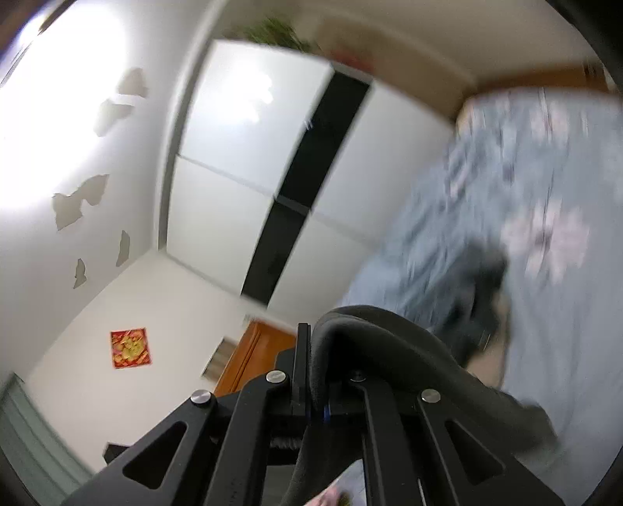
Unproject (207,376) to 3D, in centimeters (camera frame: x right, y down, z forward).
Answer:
(-75.6, 80.0, 150.9)

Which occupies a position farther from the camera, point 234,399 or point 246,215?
point 246,215

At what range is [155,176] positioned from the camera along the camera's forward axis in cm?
168.1

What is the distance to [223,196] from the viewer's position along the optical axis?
5.705 feet

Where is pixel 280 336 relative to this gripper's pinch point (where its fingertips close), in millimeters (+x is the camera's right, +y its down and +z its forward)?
(-247, 528, 1755)

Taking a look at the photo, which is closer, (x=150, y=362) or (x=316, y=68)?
(x=316, y=68)

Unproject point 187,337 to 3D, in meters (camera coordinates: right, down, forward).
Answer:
(-0.987, 0.562, 1.682)

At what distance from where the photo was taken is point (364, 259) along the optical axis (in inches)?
70.58

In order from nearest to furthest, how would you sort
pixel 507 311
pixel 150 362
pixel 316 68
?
pixel 507 311 < pixel 316 68 < pixel 150 362

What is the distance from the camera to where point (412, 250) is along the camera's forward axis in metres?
0.827

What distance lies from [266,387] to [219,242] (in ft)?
6.794

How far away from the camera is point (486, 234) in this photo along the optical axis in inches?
18.73

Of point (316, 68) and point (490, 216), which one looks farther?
point (316, 68)

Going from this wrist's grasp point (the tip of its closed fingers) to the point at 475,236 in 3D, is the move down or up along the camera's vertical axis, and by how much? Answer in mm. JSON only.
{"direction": "up", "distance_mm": 116}

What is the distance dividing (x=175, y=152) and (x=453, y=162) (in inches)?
77.84

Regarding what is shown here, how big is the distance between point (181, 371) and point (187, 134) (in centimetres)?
182.4

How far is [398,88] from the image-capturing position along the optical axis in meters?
1.216

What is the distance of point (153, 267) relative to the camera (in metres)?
2.022

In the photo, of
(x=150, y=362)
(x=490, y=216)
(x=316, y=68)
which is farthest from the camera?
(x=150, y=362)

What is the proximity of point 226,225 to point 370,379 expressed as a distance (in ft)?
6.483

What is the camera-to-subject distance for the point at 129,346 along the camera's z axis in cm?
135.9

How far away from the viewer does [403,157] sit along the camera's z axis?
136.7 cm

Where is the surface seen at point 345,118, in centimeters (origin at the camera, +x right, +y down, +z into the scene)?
(22.1, -95.6, 130.6)

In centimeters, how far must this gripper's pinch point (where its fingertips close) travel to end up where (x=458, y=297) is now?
41.2

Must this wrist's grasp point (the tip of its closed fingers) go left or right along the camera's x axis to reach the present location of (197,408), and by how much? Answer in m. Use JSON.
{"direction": "left", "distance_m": 0.037}

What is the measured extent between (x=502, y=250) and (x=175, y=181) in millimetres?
2207

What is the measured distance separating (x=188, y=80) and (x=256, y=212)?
4.096 feet
